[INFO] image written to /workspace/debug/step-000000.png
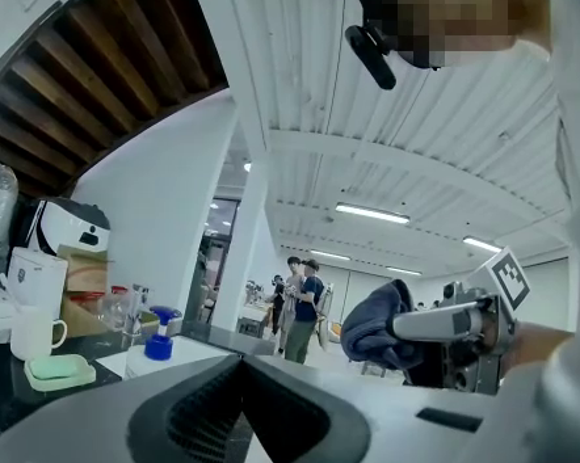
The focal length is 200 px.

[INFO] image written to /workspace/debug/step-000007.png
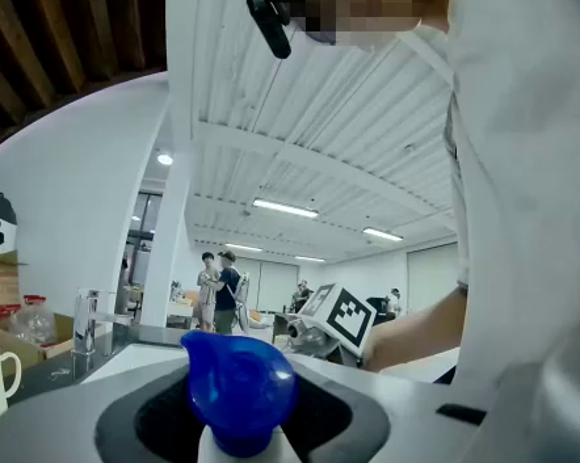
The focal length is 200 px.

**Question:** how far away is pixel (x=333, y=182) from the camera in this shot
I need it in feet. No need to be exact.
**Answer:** 10

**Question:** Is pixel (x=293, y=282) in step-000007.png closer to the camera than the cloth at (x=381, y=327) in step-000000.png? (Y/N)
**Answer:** N.

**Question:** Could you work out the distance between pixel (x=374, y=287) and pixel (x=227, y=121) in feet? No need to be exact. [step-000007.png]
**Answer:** 15

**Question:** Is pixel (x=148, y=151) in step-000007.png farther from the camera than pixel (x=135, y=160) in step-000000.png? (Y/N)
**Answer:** N.

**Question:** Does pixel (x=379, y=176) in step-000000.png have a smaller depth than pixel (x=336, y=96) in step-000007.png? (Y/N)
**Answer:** N.

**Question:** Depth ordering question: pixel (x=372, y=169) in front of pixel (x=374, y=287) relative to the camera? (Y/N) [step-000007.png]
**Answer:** Y.

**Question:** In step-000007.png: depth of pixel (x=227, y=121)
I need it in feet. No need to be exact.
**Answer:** 7

